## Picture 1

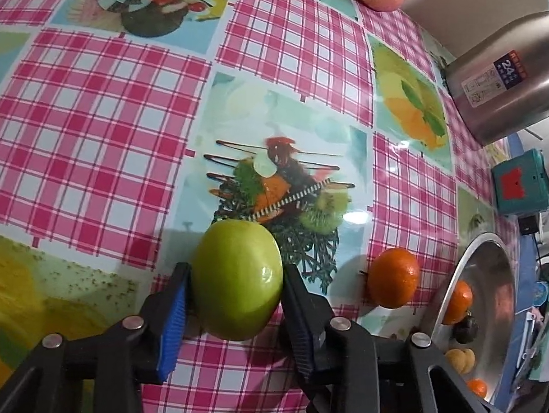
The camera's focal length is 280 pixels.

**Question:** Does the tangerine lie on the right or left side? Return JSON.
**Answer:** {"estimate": "right"}

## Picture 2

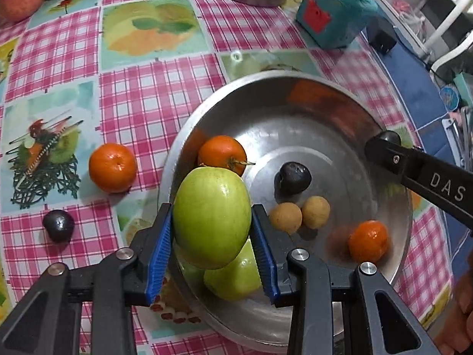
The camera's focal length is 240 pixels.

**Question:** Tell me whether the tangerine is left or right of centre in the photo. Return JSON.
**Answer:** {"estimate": "left"}

